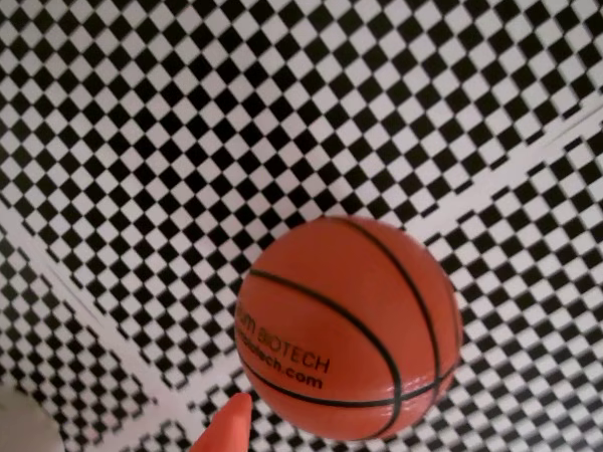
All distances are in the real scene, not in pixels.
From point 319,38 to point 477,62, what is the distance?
5.3 cm

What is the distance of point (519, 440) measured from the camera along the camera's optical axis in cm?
15.4

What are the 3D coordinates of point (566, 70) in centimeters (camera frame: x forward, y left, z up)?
(11.9, -8.9, 5.2)

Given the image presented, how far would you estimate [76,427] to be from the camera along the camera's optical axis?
0.516 ft

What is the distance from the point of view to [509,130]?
124mm

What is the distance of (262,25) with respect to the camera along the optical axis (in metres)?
0.12

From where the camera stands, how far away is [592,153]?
0.410 feet

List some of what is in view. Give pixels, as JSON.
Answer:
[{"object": "basketball", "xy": [350, 330]}]

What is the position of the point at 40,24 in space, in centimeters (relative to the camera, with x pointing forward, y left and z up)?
(11.6, 8.8, 6.8)

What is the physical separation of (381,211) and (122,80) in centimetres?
10.2

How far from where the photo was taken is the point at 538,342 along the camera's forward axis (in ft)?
0.47

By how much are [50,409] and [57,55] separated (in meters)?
0.15

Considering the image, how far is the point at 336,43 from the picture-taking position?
0.12m

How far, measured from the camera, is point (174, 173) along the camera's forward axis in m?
0.13

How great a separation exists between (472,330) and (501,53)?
4.04 inches

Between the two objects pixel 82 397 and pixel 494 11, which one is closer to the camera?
pixel 494 11
